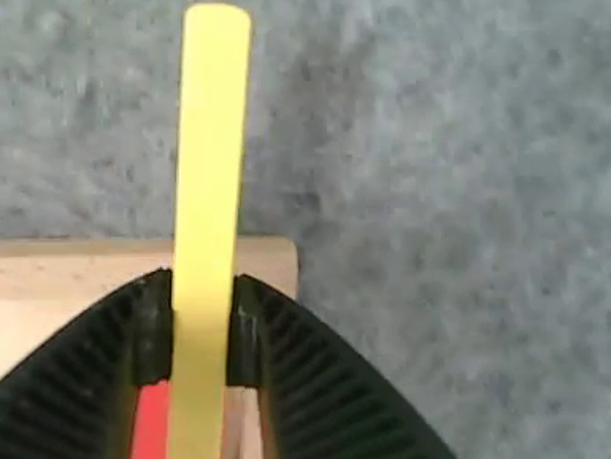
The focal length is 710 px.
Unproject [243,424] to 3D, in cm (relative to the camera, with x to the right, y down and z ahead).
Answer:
(-1.5, 4.8, 17.9)

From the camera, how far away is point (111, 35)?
140 mm

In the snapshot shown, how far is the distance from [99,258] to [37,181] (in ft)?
0.068

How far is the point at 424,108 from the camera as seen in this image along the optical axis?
16.1 cm

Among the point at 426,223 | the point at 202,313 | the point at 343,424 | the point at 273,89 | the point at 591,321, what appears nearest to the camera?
the point at 343,424

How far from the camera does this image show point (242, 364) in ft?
0.402

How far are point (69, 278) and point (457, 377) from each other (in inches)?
4.05

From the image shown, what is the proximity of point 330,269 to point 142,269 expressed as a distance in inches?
1.77

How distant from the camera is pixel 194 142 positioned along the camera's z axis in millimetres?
111

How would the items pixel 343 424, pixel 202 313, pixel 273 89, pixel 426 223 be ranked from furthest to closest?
pixel 426 223
pixel 273 89
pixel 202 313
pixel 343 424

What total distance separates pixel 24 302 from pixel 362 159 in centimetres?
8.2

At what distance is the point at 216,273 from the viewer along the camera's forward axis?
118 millimetres

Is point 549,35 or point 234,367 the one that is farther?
point 549,35

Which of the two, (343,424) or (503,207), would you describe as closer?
(343,424)

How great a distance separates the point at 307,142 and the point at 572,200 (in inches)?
2.69

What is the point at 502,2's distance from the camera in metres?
0.155

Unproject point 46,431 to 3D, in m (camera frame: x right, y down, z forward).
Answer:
(-0.032, 0.025, 0.089)

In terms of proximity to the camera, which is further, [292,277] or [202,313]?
[292,277]

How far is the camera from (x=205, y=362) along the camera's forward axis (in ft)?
0.399

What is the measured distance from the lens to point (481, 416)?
0.200 metres

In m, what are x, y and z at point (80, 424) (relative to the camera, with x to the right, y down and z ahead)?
(-0.029, 0.025, 0.091)

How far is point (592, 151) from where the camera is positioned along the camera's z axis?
6.87 inches

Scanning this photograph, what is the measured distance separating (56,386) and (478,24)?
0.373 feet
